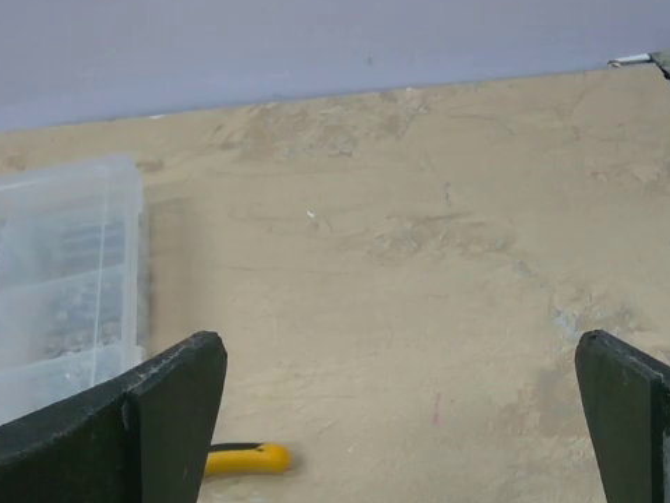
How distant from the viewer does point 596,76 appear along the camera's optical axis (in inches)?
18.66

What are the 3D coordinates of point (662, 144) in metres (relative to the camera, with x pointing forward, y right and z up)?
(0.402, 0.229, 0.075)

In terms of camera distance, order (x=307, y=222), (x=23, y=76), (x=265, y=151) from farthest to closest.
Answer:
1. (x=23, y=76)
2. (x=265, y=151)
3. (x=307, y=222)

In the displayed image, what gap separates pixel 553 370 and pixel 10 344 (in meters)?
0.255

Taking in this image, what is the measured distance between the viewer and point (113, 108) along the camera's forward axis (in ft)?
1.736

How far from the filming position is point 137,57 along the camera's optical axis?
0.501 m

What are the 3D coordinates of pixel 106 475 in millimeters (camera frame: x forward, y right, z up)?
(93, -34, -34)

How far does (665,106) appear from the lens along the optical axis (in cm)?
43.4

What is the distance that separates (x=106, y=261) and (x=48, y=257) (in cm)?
3.2

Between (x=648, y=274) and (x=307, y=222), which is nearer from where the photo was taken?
(x=648, y=274)

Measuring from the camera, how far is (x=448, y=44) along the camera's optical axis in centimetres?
49.5

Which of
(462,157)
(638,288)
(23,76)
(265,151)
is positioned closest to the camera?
(638,288)

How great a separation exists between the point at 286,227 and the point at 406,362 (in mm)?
128

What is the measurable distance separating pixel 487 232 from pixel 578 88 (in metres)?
0.185

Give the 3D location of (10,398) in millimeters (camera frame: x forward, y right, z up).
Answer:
(269, -136, -63)

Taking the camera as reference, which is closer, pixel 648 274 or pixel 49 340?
pixel 49 340

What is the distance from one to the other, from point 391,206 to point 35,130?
0.297 metres

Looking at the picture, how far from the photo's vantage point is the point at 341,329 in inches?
12.63

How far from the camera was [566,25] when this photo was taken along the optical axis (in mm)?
486

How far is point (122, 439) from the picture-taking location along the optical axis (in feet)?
0.321

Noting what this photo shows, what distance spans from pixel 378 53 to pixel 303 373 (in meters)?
0.302

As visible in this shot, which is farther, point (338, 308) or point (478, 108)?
point (478, 108)

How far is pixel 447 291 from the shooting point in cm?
33.0
